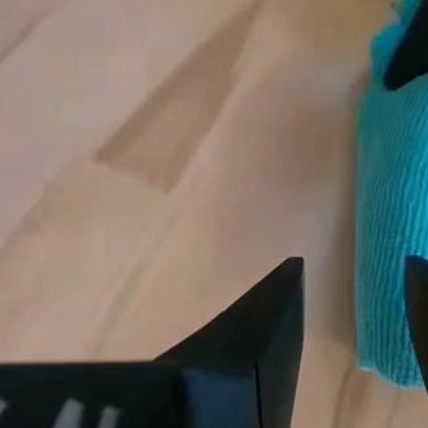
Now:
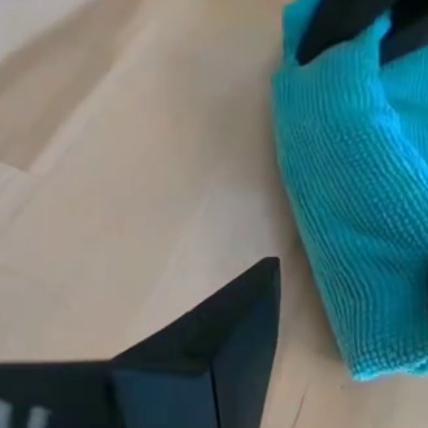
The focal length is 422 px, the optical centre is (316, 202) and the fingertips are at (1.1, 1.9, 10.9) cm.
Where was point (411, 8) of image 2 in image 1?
out of view
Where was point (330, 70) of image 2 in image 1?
[412, 98]
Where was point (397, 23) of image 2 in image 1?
out of view
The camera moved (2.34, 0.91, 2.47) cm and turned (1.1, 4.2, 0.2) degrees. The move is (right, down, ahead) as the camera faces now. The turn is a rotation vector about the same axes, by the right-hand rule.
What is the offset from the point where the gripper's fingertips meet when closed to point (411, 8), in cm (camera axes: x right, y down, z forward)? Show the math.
Match in image 1: out of view, so can't triangulate
Depth by eye: about 15.2 cm
Right of the camera = (x - centre x) * depth / focal length = (411 - 316) * 15.2 / 422 = 3.4 cm
Down from the camera = (y - centre y) * depth / focal length = (8 - 202) * 15.2 / 422 = -7.0 cm
From the fingertips = (right, down, depth) - fingertips = (3.4, -7.0, 15.2) - (1.1, 1.9, 10.9) = (2.3, -8.9, 4.3) cm
Between the fingers? no
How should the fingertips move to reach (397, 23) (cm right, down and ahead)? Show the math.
Match in image 1: out of view, so can't triangulate
Depth by eye: about 15.3 cm
Right of the camera = (x - centre x) * depth / focal length = (397 - 316) * 15.3 / 422 = 2.9 cm
Down from the camera = (y - centre y) * depth / focal length = (23 - 202) * 15.3 / 422 = -6.5 cm
From the fingertips = (right, down, depth) - fingertips = (2.9, -6.5, 15.3) - (1.1, 1.9, 10.9) = (1.8, -8.4, 4.4) cm
Between the fingers? no
